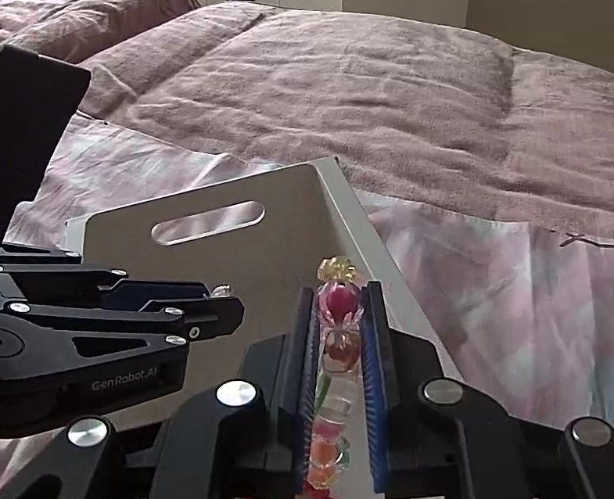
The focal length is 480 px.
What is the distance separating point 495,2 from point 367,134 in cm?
99.9

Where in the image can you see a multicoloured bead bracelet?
[337, 360]

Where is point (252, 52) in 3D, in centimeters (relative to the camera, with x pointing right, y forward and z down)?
(-9.0, 71.3, -30.9)

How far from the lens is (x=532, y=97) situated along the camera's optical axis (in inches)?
23.35

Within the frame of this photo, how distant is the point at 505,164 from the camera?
0.475 meters

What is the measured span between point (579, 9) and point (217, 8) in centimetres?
101.5

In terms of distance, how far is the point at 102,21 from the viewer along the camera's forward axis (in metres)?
0.762

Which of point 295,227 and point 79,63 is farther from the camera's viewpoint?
point 79,63

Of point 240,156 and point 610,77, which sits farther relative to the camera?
point 610,77

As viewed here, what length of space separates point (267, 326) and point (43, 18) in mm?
882

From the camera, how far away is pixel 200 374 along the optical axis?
31.5cm

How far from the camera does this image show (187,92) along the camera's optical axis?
0.616 metres

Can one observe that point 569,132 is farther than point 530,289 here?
Yes

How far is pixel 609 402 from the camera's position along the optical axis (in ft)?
0.814

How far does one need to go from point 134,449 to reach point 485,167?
0.462 metres

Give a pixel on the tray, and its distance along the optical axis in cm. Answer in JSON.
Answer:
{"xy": [123, 235], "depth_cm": 30.8}

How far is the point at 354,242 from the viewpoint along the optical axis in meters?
0.260

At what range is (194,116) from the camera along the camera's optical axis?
56.6 cm

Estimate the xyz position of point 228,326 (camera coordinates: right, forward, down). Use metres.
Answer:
(-0.037, 0.220, 0.036)
